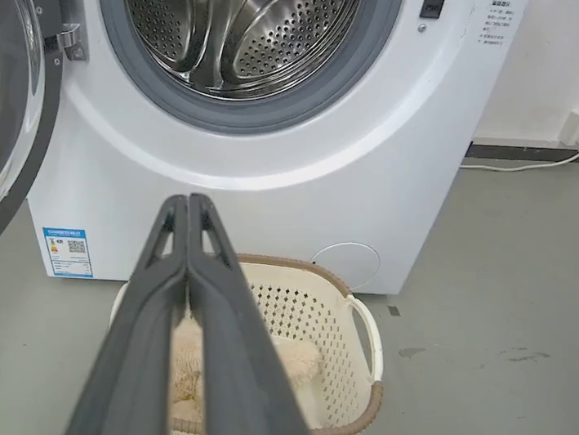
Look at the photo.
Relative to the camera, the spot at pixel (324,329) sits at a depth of 0.60 m.
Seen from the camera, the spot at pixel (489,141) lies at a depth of 1.22 m.
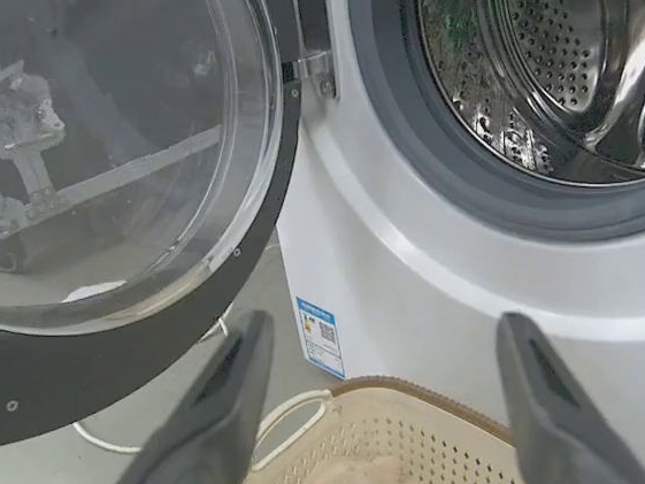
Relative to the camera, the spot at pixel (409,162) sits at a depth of 0.52 m.
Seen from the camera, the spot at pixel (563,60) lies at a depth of 0.73 m.
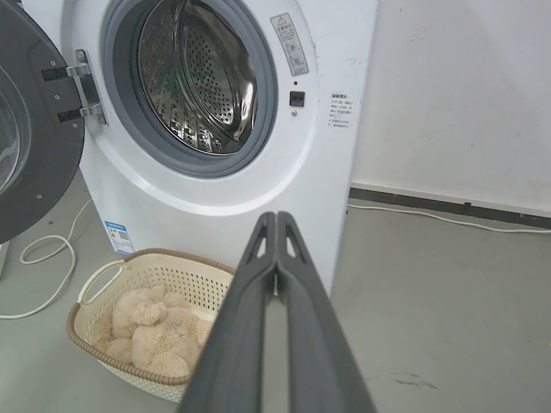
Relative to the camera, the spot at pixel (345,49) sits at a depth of 0.35 m.
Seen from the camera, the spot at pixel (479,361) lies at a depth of 0.57 m.
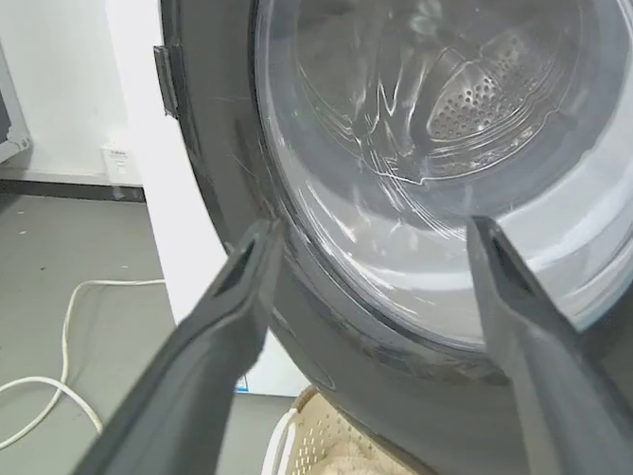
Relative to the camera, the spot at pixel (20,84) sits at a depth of 1.10 m.
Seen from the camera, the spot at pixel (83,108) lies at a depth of 1.11 m.
